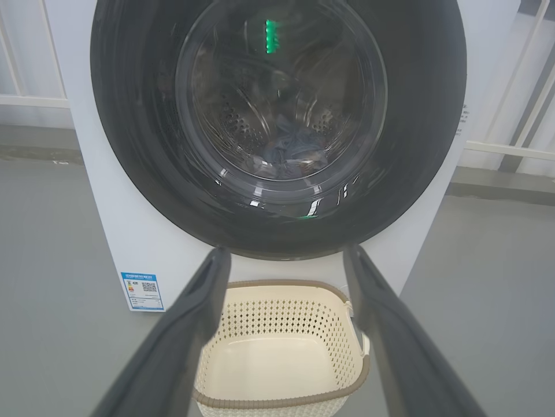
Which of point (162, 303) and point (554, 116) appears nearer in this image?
point (162, 303)

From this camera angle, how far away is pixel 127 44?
1.098 ft

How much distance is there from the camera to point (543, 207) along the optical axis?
124.2 centimetres

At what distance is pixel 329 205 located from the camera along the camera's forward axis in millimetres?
461

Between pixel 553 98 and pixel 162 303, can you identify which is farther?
pixel 553 98

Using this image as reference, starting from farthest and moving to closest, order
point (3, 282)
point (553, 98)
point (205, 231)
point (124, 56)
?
point (553, 98)
point (3, 282)
point (205, 231)
point (124, 56)

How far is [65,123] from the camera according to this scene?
117.2 cm

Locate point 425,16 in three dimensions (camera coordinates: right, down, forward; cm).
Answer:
(17.0, -22.1, 30.2)

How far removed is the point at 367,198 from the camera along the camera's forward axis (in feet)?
1.425

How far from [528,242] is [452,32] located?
1059 mm

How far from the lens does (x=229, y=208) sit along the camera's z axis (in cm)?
46.1

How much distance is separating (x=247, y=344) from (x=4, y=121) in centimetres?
138.1

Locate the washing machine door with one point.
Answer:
[278, 116]

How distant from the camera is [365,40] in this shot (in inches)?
14.18

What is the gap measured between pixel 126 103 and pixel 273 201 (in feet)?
0.835

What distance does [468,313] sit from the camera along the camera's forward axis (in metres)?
0.687

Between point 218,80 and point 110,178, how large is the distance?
0.742ft

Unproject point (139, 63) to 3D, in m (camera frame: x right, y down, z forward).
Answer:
(-0.172, -0.181, 0.352)
